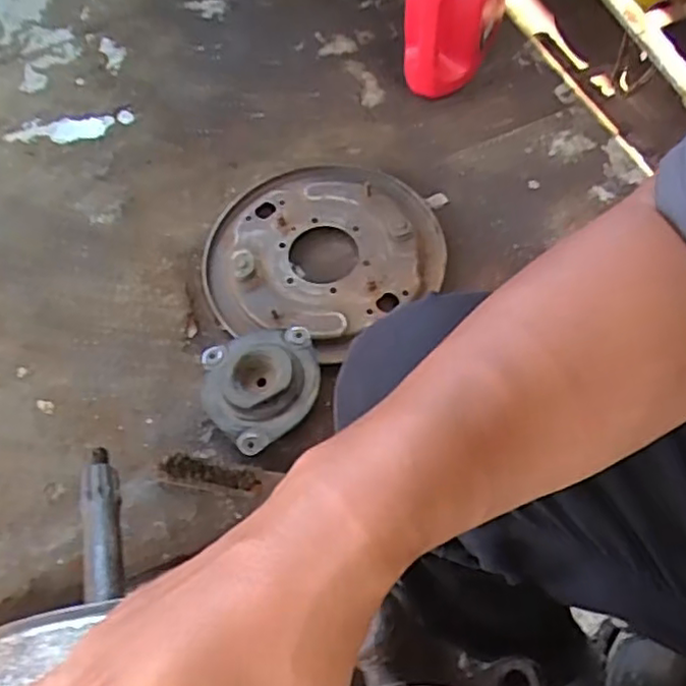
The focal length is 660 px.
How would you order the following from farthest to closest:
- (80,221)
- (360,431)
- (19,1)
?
(19,1) → (80,221) → (360,431)

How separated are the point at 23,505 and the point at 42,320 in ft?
0.756

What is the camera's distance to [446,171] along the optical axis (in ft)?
2.985

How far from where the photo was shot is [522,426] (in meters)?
0.225

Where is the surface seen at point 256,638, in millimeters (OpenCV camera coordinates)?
(-24, 81, 182)

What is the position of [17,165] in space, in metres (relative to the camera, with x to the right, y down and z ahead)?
(-0.467, -0.255, 0.951)

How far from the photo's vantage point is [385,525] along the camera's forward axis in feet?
0.656

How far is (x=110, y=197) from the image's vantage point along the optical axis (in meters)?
0.927

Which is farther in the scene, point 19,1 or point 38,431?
point 19,1

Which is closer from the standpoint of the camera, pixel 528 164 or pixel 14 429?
pixel 14 429

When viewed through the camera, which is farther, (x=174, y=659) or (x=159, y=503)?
(x=159, y=503)

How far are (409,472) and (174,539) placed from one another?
55.8 centimetres

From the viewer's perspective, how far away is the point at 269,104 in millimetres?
983

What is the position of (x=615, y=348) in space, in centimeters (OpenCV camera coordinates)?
(10.2, 0.2, 24.9)

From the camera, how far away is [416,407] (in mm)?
231

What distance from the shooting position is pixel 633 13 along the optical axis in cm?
84.2

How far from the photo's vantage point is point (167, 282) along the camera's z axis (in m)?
0.855

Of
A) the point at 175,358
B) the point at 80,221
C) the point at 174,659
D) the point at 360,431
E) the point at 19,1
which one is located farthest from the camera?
the point at 19,1

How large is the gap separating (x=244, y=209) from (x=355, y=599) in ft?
2.474

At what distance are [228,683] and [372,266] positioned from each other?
2.215 ft

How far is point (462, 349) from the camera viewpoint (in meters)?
0.251

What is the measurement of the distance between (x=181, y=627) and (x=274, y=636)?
27mm

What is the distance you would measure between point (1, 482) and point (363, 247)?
505 mm
